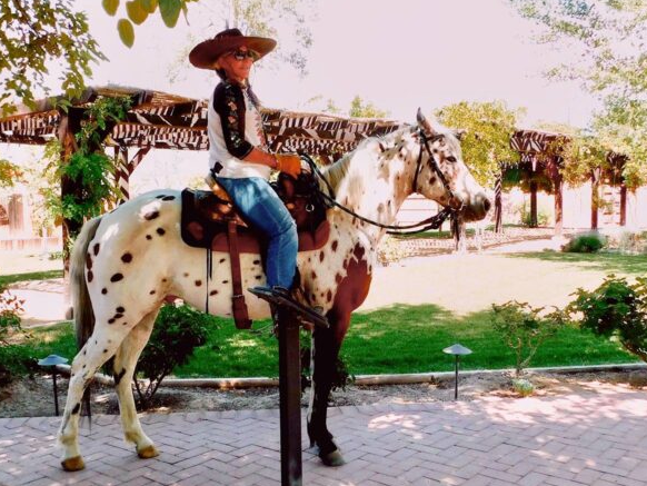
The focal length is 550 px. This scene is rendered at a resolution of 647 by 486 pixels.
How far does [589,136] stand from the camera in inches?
885

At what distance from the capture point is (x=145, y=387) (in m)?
6.18

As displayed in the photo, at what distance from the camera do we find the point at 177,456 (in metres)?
4.50

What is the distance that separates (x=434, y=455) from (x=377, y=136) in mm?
2664

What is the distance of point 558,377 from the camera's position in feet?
23.2

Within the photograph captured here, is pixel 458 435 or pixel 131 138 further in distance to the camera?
pixel 131 138

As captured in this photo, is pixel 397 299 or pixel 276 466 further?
pixel 397 299

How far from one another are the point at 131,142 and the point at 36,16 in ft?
21.3

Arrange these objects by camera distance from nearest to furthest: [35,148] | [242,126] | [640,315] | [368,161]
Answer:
[242,126] → [368,161] → [640,315] → [35,148]

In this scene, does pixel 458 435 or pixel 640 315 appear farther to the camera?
pixel 640 315

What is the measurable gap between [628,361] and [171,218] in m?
6.71

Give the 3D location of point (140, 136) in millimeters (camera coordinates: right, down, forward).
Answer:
(-3730, -2155, 11095)

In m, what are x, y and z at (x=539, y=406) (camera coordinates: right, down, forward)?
(2.26, 1.72, 5.87)

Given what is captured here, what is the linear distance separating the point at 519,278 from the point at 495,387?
873 cm

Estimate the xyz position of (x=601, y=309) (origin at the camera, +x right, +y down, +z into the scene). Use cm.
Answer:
(336, 82, 684)

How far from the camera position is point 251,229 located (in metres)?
4.04

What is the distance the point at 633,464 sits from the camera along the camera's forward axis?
4.42 m

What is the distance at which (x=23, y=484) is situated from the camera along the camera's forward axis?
3972 mm

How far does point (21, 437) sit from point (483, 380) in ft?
16.7

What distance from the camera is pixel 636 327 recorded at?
669cm

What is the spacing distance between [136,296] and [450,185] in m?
2.54

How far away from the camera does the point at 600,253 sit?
21.3 metres

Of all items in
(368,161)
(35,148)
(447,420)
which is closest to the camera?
(368,161)
